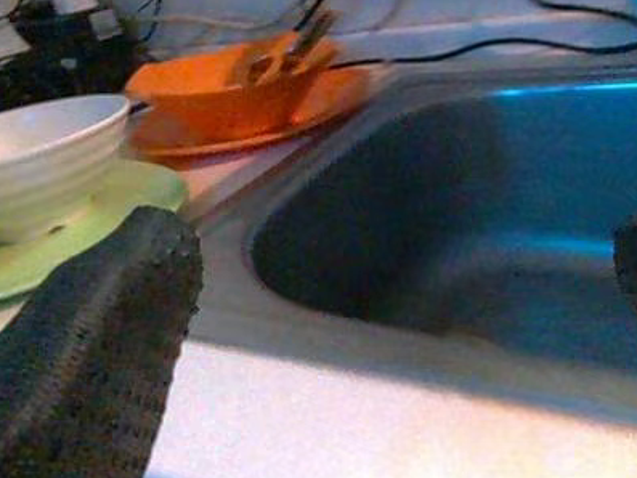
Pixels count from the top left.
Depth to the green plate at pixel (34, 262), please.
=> I'd estimate 39.4 cm.
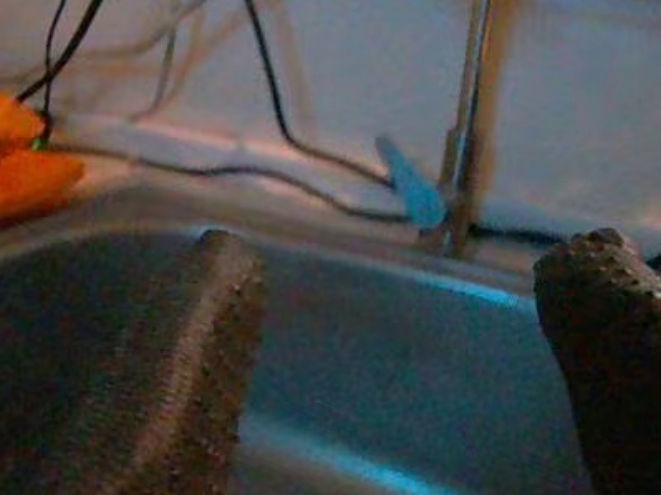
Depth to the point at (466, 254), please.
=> I'd estimate 47.6 cm.
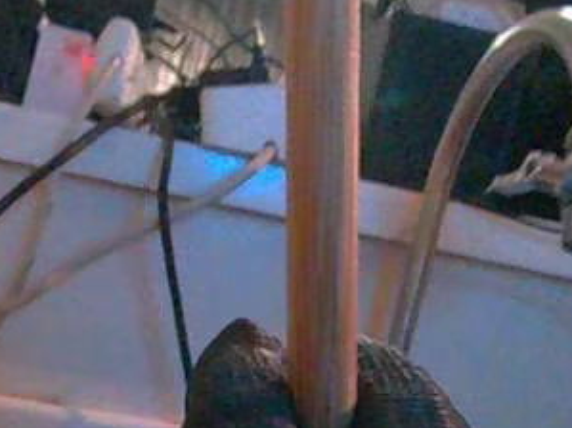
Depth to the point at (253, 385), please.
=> I'd estimate 7.8 cm.
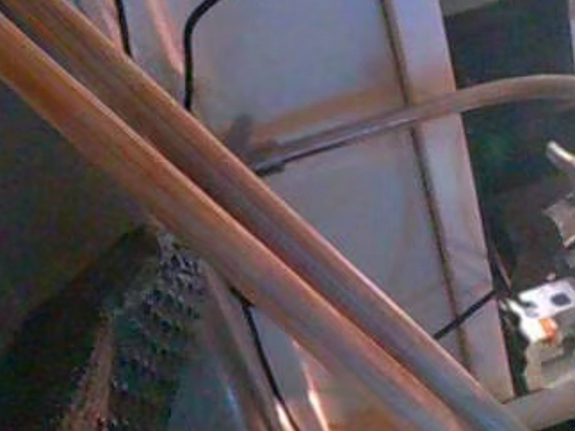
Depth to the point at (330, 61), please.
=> I'd estimate 52.9 cm.
